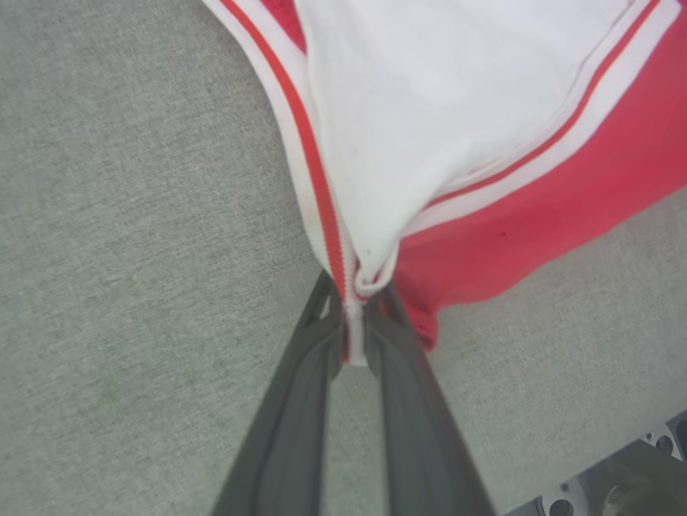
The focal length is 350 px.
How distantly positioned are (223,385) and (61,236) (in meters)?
0.086

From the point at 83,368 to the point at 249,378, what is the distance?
0.064 metres

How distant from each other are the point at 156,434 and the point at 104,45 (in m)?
0.158

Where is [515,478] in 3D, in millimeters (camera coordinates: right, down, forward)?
(81, 104, 159)

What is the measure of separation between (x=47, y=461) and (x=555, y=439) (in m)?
0.220

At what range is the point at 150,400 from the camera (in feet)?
0.470

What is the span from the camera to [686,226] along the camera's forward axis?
15.4 centimetres

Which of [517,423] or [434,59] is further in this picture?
[517,423]

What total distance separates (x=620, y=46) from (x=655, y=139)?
0.146 feet

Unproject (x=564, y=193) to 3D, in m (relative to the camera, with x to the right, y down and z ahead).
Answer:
(0.096, -0.028, 0.142)

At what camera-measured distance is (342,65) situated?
0.123m

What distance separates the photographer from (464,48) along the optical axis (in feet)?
0.435

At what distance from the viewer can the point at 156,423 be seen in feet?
0.472

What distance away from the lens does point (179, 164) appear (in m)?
0.140

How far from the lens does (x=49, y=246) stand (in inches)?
5.50

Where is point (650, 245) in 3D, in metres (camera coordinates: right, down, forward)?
(0.147, -0.006, 0.153)

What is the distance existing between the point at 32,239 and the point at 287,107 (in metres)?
0.112

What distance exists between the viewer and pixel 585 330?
0.155 metres

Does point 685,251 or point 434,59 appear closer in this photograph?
point 434,59

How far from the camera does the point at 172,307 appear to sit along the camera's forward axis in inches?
5.57

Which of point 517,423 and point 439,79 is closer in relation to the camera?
point 439,79
